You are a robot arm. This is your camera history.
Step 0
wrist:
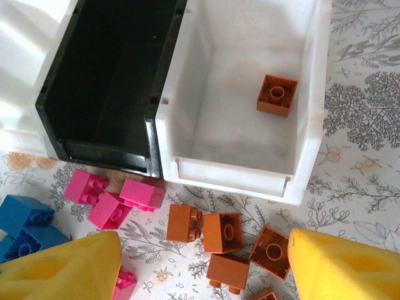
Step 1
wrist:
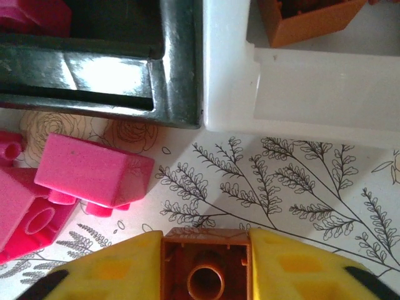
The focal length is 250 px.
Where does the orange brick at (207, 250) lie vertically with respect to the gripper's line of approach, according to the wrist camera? In the gripper's own frame, the orange brick at (207, 250)'s up/down displacement from the approach line is 0.2 centimetres down.
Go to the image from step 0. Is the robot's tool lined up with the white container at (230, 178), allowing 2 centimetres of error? No
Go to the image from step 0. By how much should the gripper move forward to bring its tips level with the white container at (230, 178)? The remaining forward travel before the fingers are even with the white container at (230, 178) is 10.7 centimetres.
